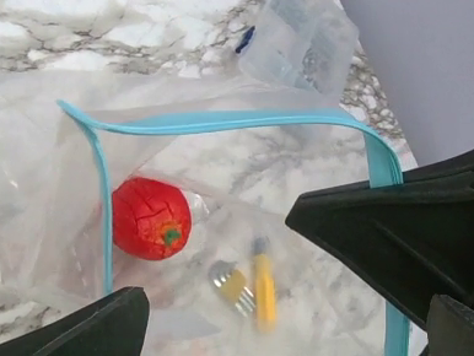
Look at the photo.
Straight-line range from the fingertips to the red vegetable: 226 millimeters.
